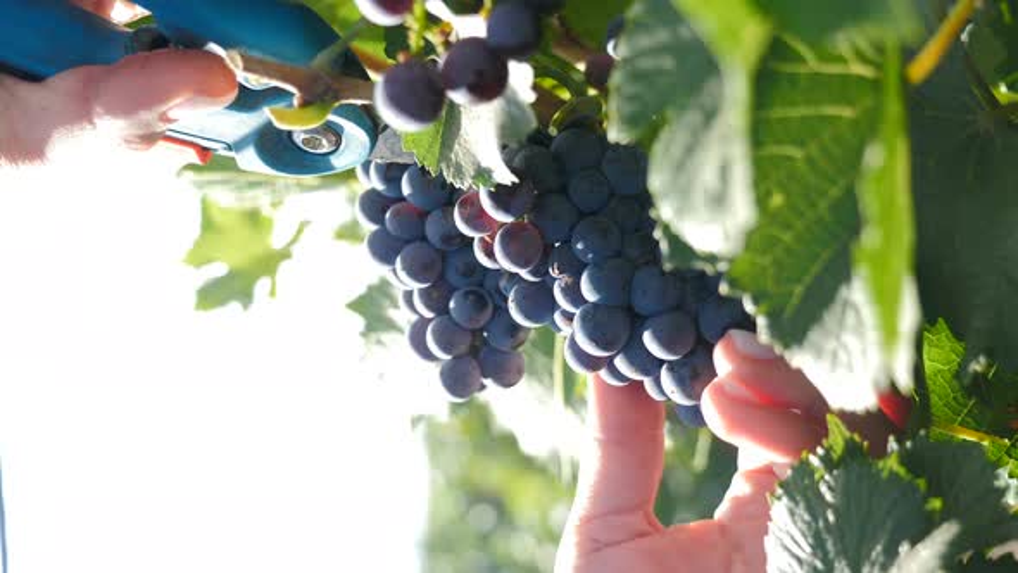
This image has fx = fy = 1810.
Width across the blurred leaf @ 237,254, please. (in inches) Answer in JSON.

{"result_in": 1.6}

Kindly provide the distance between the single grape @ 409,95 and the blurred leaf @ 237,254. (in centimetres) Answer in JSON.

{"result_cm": 25.6}

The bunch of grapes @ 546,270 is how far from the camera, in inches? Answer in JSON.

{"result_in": 20.6}

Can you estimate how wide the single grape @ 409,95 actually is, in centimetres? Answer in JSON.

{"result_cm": 1.6}

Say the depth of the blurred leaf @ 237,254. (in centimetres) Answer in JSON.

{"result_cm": 66.4}

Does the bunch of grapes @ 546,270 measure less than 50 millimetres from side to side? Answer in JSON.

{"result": false}

